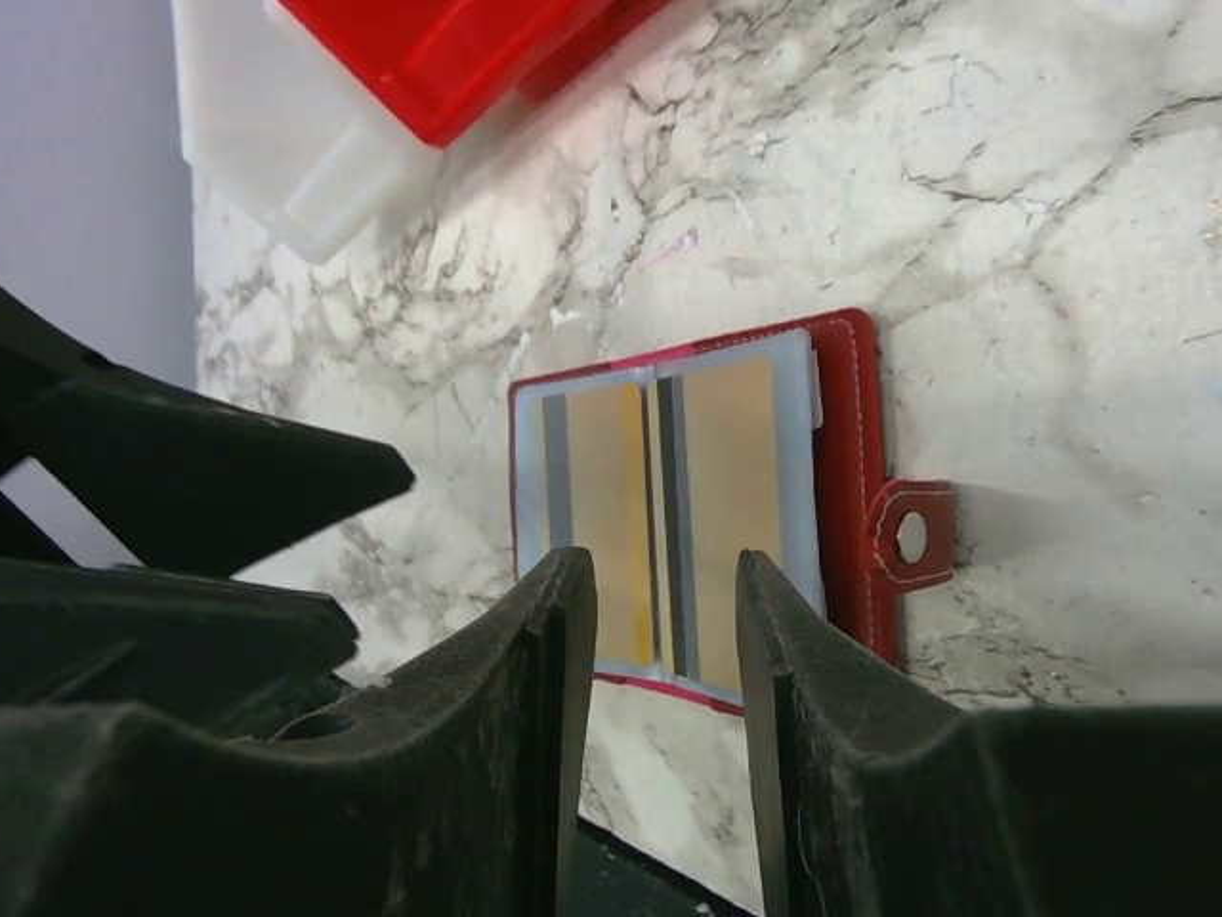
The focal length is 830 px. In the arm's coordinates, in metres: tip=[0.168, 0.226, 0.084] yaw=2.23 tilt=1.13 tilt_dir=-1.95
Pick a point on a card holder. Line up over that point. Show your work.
Card holder: at (869, 501)
Where the gripper would land: (856, 548)
Error right in the image ≈ -0.001 m
Error up in the image ≈ 0.011 m
Image right, in the arm's axes = (cos(yaw), sin(yaw)) = (cos(2.23), sin(2.23)) = (-0.612, 0.790)
Image up, in the arm's axes = (-sin(yaw), cos(yaw)) = (-0.790, -0.612)
Move = error right * image right + error up * image up = -0.001 * (-0.612, 0.790) + 0.011 * (-0.790, -0.612) = (-0.008, -0.008) m
New position = tip + move = (0.168, 0.226) + (-0.008, -0.008) = (0.160, 0.218) m
Length of the move = sqrt((-0.008)^2 + (-0.008)^2) = 0.011 m
Lined up already (within 0.02 m)? 0.011 < 0.02, so yes
